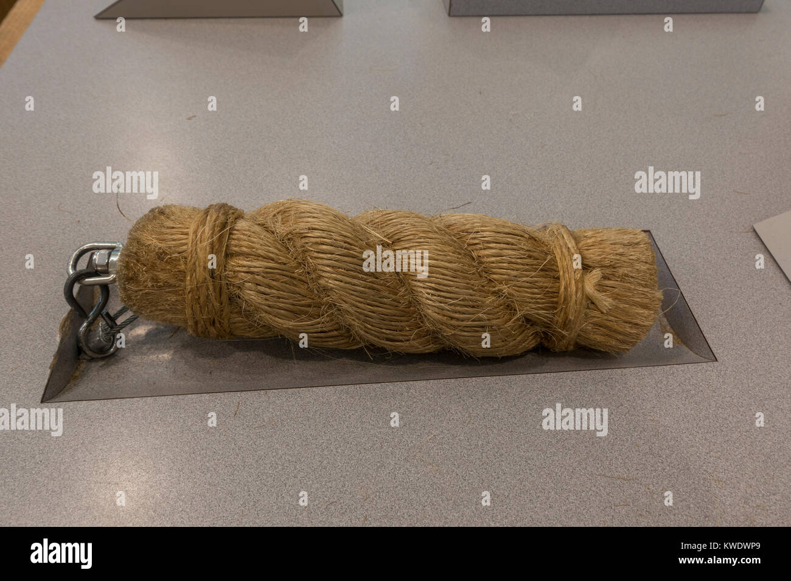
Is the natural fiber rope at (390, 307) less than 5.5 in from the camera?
no
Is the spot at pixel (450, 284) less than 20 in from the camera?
yes
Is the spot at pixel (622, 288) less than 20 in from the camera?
yes
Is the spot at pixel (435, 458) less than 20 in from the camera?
yes
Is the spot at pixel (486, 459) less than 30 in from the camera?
yes
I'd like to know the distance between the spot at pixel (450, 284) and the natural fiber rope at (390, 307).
1.5 in
